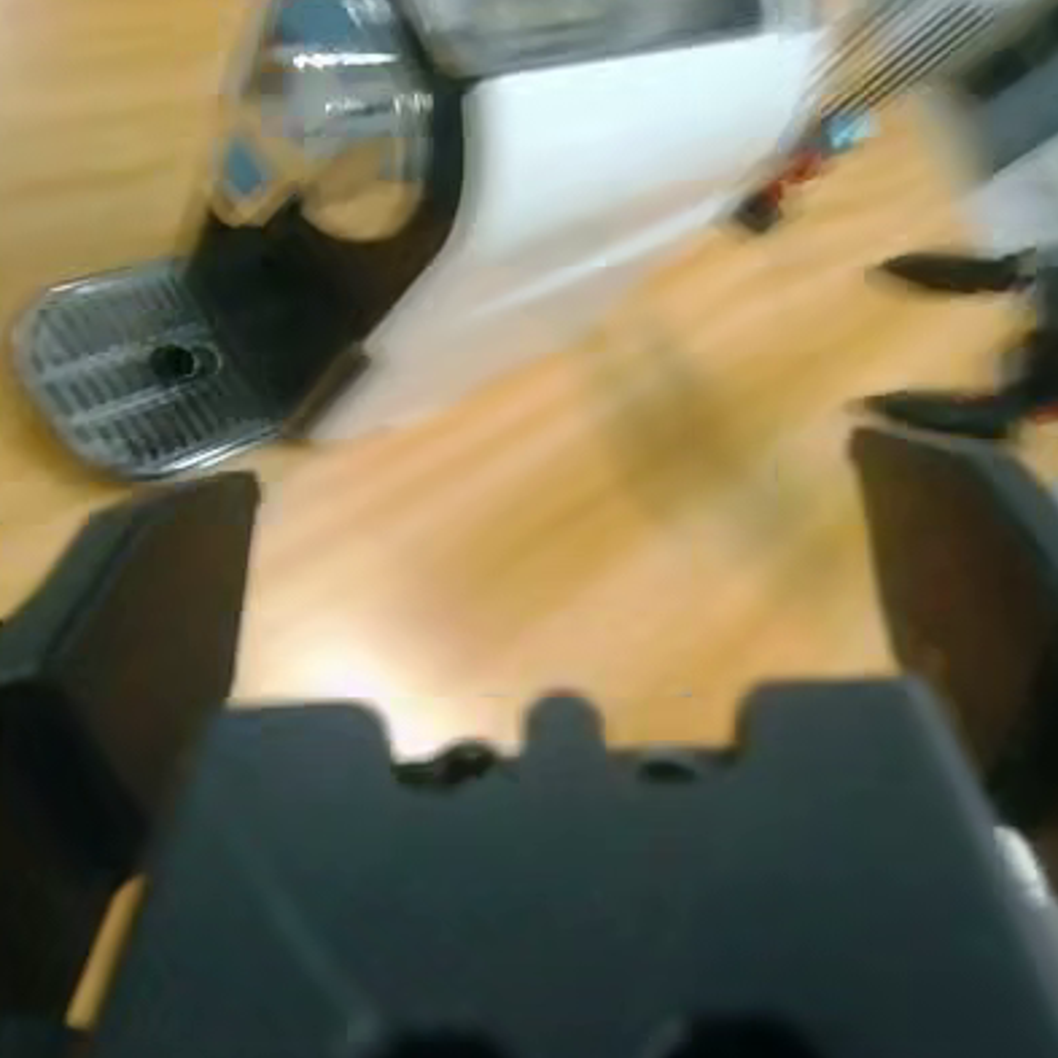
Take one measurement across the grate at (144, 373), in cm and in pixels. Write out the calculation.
Real size ~ 7.1 cm
Edges: (56, 428), (212, 332)
Apparent size = sqrt((212 - 56)**2 + (428 - 332)**2) = 183 px
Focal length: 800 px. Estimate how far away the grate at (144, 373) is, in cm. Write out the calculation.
Depth = focal length * real size / apparent size = 800 * 7.1 / 183 = 31.0 cm
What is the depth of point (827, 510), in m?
0.583
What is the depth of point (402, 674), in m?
0.364
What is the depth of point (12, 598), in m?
0.286
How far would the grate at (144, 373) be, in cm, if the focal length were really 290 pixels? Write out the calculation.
Depth = focal length * real size / apparent size = 290 * 7.1 / 183 = 11.3 cm
